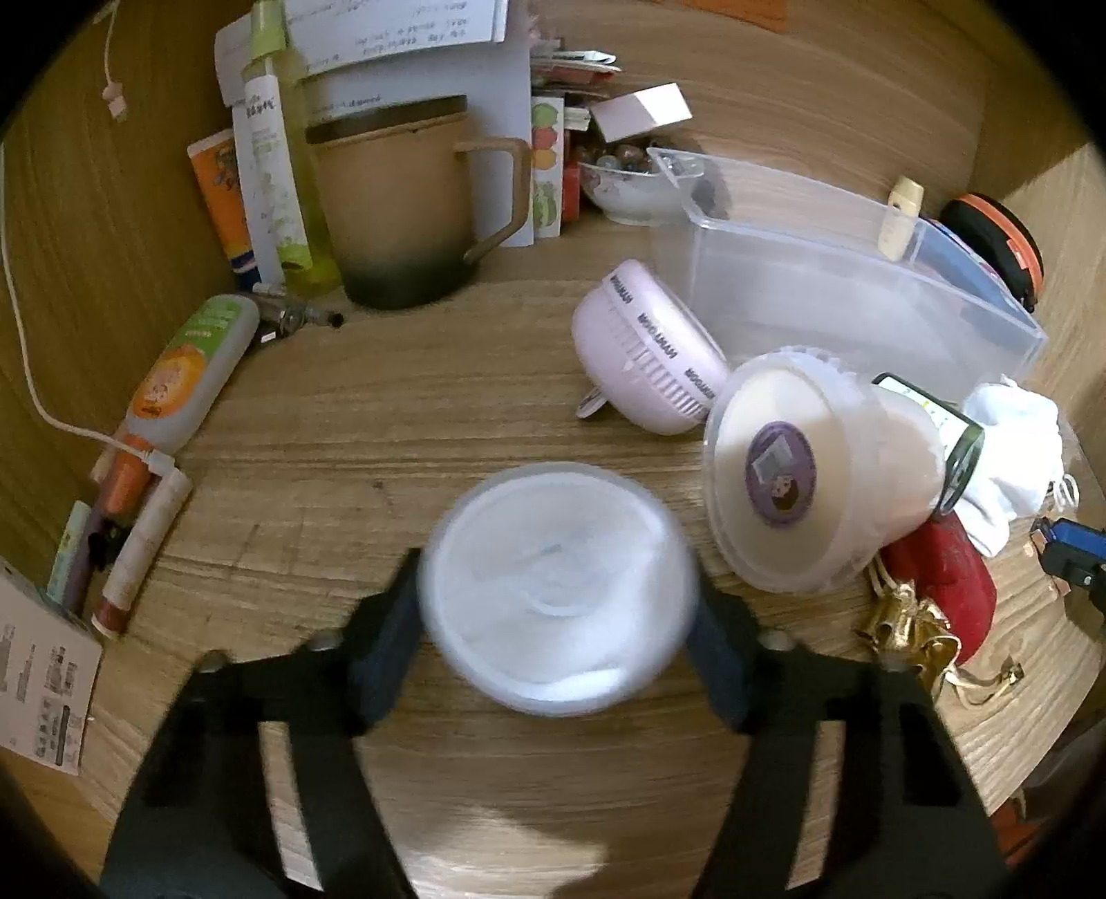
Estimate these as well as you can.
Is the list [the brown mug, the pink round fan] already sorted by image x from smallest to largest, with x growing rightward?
Yes.
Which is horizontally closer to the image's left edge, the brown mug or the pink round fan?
The brown mug.
